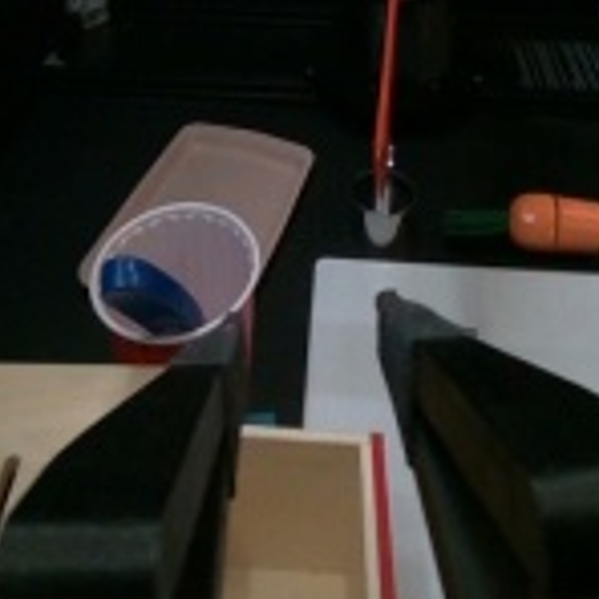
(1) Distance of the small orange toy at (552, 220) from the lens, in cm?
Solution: The camera is 53.0cm from the small orange toy at (552, 220).
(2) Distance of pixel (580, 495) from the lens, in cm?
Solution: The camera is 7.7cm from pixel (580, 495).
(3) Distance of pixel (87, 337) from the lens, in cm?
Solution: The camera is 50.0cm from pixel (87, 337).
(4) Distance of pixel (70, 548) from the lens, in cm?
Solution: The camera is 7.2cm from pixel (70, 548).
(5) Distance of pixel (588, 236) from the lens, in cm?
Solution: The camera is 52.8cm from pixel (588, 236).
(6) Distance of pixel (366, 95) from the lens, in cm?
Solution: The camera is 69.3cm from pixel (366, 95).
